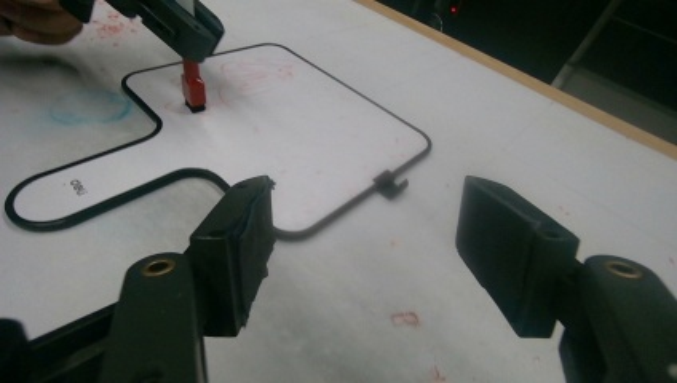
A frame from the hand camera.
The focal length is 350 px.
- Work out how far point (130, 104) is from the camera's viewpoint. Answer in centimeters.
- 24.7 centimeters
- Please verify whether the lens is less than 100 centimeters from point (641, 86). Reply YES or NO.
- NO
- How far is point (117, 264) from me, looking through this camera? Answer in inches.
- 6.4 inches
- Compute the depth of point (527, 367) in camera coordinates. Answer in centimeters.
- 16.4 centimeters
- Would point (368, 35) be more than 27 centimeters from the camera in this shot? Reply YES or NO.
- YES
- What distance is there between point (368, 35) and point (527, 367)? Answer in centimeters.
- 38.1 centimeters
